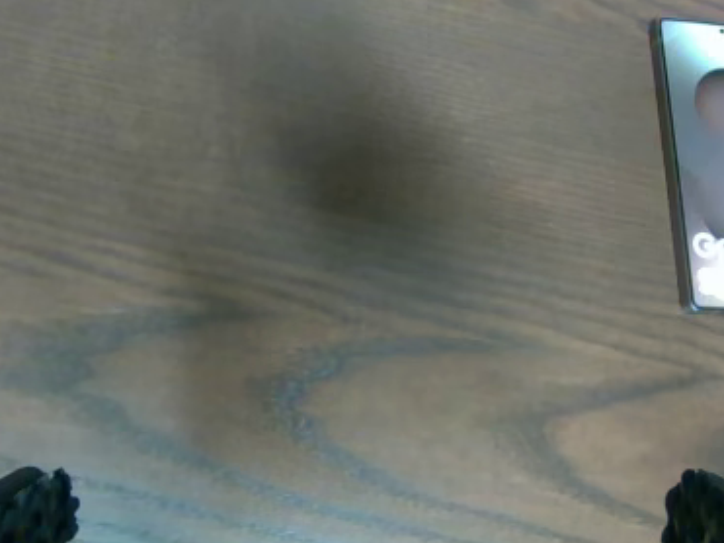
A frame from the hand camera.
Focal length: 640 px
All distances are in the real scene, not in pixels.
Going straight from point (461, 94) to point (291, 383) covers 16.2 centimeters.
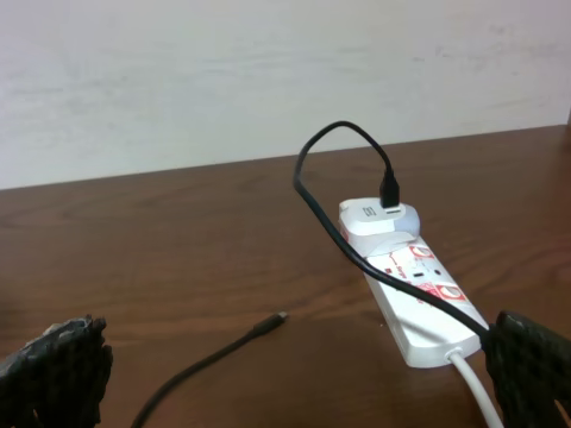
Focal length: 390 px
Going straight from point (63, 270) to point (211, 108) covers 28.9 centimeters.
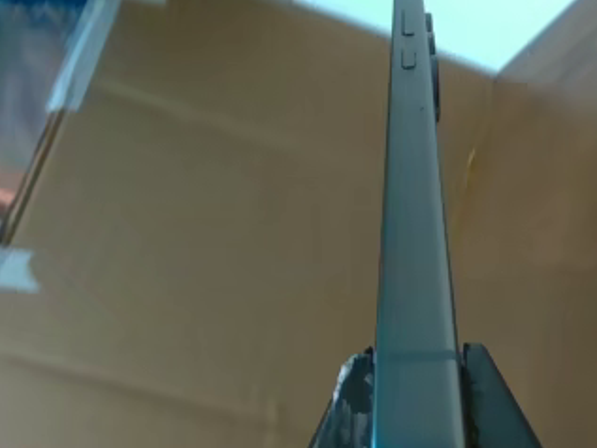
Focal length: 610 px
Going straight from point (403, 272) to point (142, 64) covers 87.9 centimeters.
